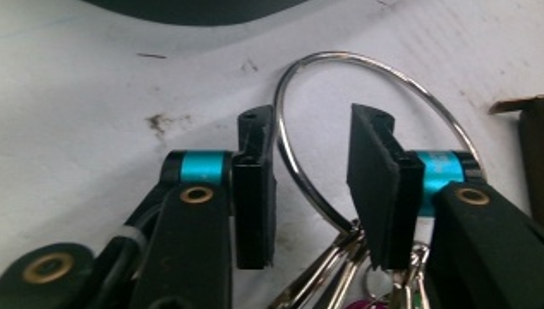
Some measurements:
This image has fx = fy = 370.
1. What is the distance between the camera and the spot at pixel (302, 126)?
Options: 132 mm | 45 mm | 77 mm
132 mm
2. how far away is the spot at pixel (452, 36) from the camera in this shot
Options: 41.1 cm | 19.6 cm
19.6 cm
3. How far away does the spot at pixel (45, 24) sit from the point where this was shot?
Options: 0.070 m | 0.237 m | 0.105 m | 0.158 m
0.105 m
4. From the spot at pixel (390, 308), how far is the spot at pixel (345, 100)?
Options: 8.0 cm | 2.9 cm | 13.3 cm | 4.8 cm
8.0 cm
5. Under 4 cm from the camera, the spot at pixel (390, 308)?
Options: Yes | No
No
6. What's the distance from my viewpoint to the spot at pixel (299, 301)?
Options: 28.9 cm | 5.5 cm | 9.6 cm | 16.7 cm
9.6 cm
